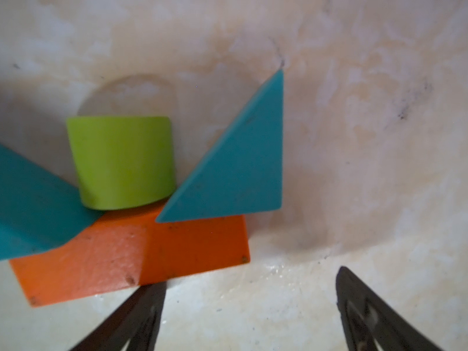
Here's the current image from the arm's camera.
The lime cylinder @ <122, 162> lies roughly 2.9 in from the fingertips.
Lining the jaws up with the short orange block @ <177, 249> requires a translation of 1.1 in to the left and 1.0 in up.
The distance from the camera to the short orange block @ <177, 249> is 3.1 in.
